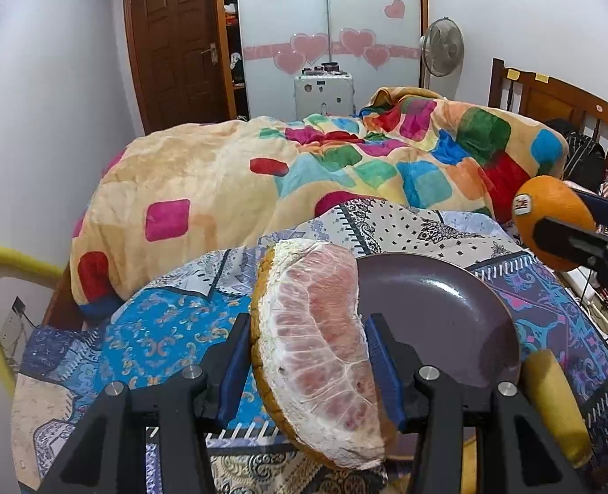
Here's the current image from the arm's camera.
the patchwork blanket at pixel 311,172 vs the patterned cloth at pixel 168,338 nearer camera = the patterned cloth
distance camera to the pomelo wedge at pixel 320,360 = 9.5 cm
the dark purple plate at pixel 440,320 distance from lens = 21.3 cm
